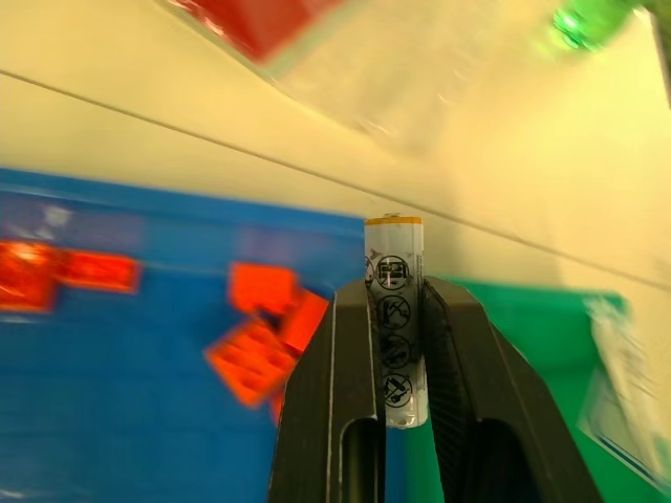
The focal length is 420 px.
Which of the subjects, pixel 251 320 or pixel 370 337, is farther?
pixel 251 320

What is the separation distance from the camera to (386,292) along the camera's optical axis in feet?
0.298

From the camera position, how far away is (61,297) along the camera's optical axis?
19.7cm

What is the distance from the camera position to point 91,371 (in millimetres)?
194

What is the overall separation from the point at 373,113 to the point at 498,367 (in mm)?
282

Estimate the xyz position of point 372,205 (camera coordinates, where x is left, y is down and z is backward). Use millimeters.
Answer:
(-29, -32, -292)

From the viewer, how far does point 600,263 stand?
1.182 ft

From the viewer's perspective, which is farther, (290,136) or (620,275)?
(620,275)

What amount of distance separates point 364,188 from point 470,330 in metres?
0.231

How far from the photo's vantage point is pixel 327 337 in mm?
72

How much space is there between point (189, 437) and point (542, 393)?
184 millimetres

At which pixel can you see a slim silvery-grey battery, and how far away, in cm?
[395, 319], 9.1 cm

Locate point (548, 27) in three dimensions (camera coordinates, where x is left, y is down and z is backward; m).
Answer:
(-0.237, -0.245, -0.447)

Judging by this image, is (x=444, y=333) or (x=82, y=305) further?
(x=82, y=305)

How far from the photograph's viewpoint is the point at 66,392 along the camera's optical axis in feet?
0.618

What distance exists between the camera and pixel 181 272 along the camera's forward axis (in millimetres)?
220

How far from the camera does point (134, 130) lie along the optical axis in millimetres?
244

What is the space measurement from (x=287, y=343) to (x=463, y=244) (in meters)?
0.165
